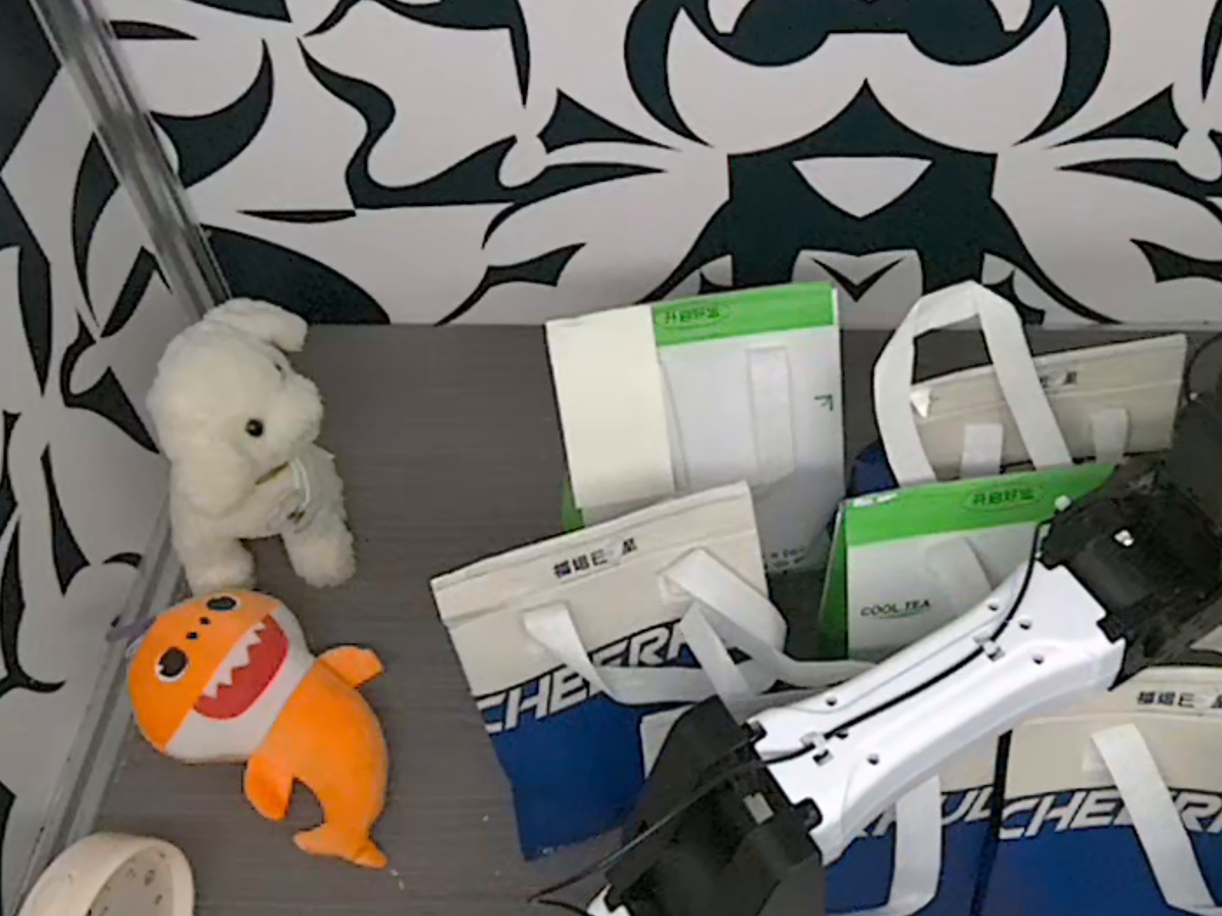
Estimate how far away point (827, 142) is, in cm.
114.6
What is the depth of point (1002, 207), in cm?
119.2
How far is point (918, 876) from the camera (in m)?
0.74
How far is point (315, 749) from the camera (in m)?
0.91
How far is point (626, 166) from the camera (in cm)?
115.7
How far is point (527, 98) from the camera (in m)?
1.10
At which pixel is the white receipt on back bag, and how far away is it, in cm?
(607, 367), 90.1 cm
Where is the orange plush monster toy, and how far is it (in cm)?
(217, 677), 90.4 cm
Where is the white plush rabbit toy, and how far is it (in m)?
(233, 416), 0.925 m
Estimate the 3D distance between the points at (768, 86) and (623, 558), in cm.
48.7
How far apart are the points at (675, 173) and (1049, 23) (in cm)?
33.9
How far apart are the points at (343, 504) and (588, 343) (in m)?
0.34
